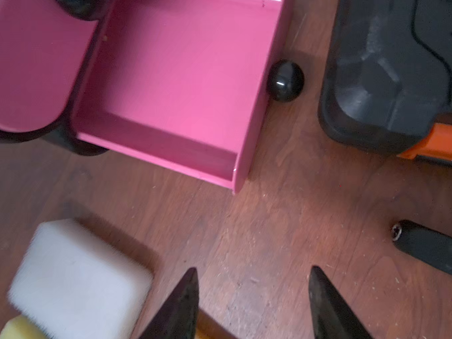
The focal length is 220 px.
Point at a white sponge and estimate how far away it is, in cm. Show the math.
Location: (80, 288)
Opposite edges: (24, 256), (132, 328)
Size in the image = √((132 - 24)² + (328 - 256)²) = 130 px
Physical size ≈ 11.7 cm
Depth = focal length × physical size / size in the image = 220 × 11.7 / 130 = 19.8 cm
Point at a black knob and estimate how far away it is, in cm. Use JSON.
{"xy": [285, 83], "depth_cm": 17.3}
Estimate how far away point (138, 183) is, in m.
0.218
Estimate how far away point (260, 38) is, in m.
0.213
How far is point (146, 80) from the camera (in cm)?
22.9
